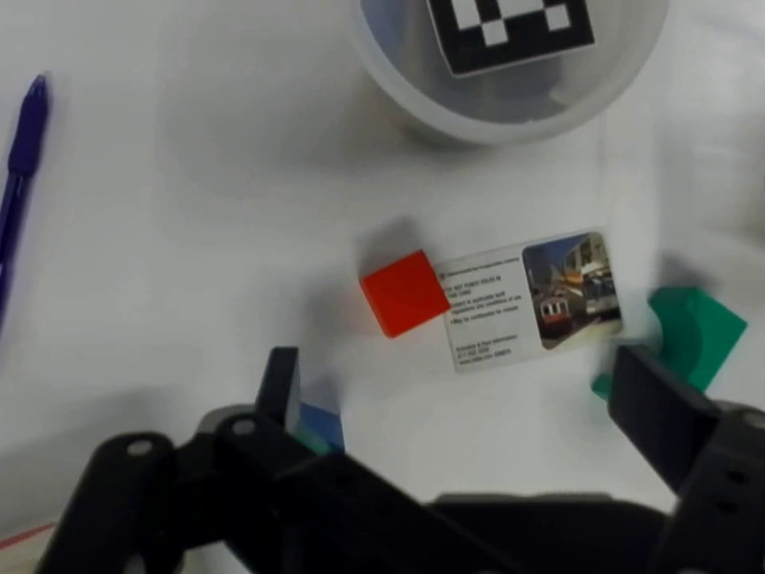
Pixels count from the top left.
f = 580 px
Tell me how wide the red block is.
31 mm.

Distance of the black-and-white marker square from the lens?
200 mm.

